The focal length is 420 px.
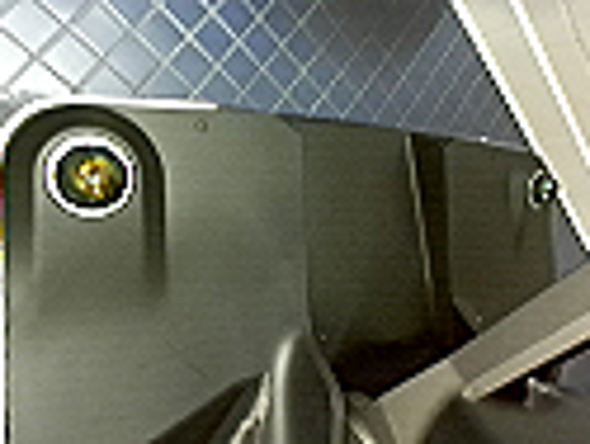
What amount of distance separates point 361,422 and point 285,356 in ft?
0.26

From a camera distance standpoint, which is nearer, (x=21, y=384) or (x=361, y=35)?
(x=21, y=384)

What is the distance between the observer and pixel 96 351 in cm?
28.8

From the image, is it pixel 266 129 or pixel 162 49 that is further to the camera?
pixel 162 49

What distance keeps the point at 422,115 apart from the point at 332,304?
1.787 ft

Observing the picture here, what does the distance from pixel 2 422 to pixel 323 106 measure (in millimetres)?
592

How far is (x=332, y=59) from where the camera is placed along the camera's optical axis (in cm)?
71.0

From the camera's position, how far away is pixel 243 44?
0.63 metres

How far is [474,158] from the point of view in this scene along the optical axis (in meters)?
0.49

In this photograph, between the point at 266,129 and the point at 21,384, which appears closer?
the point at 21,384

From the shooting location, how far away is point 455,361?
0.905 feet

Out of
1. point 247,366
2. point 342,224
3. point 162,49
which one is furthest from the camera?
point 162,49

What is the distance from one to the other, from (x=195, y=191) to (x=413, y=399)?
0.22 meters

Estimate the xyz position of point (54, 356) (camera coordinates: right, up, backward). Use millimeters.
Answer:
(-154, -87, -276)

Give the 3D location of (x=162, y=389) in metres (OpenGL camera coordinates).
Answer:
(-0.095, -0.121, -0.307)

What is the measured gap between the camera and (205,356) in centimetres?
32.3

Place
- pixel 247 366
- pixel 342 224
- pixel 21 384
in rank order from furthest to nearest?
1. pixel 342 224
2. pixel 247 366
3. pixel 21 384

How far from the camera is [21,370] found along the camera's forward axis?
26.7cm

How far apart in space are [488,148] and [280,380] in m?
0.37

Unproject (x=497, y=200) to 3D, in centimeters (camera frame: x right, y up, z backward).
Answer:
(25.2, 2.6, -51.4)

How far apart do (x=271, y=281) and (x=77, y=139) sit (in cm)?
17.5

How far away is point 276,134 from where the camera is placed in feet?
1.20

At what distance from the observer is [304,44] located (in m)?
0.68
